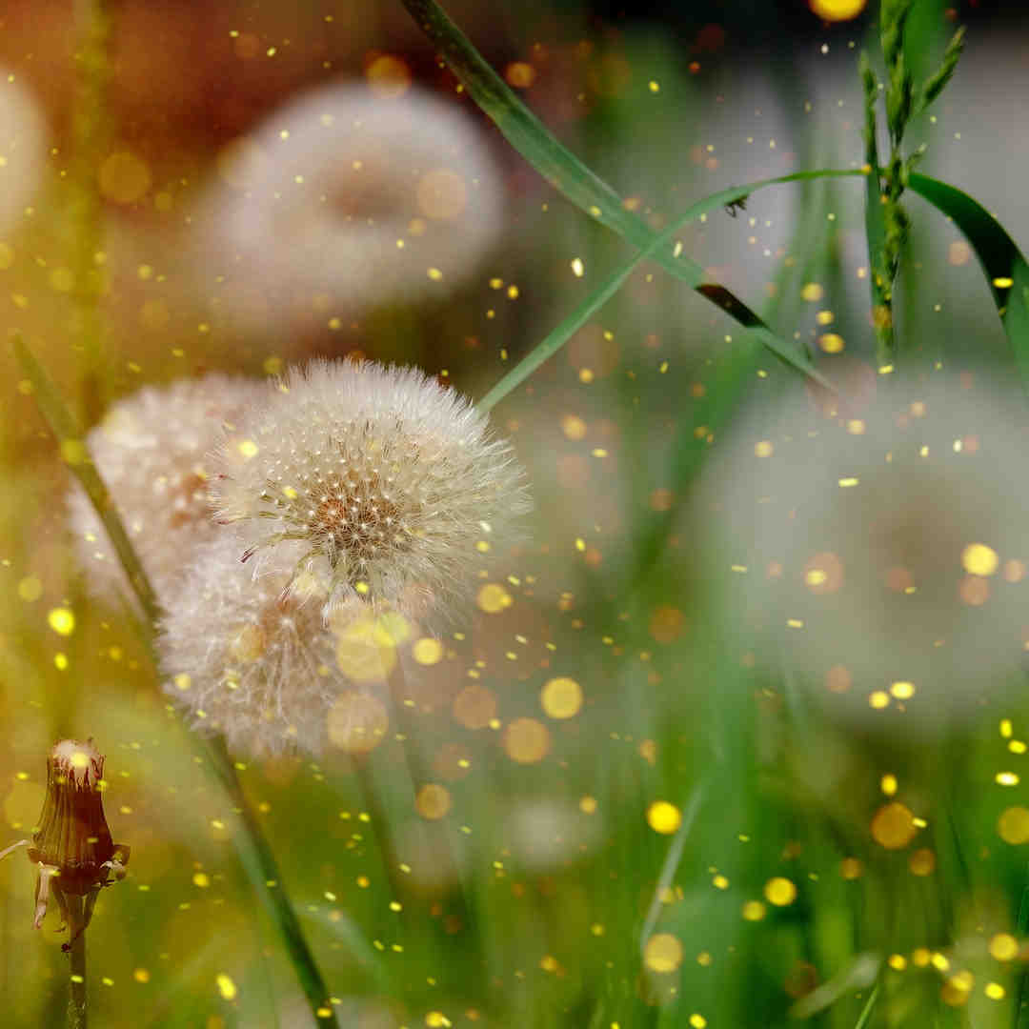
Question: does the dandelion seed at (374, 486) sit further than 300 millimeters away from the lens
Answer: no

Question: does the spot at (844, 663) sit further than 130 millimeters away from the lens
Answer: yes

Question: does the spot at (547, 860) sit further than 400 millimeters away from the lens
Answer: no

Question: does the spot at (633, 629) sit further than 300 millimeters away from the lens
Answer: no

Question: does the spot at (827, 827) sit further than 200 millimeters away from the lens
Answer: no

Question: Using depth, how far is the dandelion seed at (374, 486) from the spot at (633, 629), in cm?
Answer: 4.8

